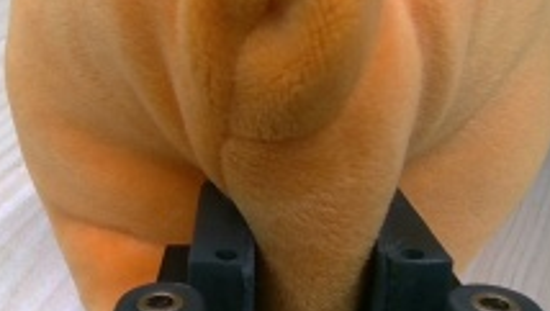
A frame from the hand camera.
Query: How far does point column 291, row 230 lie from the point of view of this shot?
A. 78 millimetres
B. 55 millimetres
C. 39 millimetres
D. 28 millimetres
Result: A
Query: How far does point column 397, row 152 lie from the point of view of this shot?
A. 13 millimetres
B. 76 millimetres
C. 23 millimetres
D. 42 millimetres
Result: B
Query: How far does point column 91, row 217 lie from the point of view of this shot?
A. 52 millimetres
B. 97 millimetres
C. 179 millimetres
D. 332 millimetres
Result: B
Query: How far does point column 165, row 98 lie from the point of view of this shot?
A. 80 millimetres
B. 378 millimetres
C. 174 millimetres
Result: A
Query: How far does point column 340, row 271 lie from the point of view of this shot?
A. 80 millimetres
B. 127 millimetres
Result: A
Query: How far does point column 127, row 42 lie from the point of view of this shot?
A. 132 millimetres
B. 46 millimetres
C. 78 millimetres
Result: C
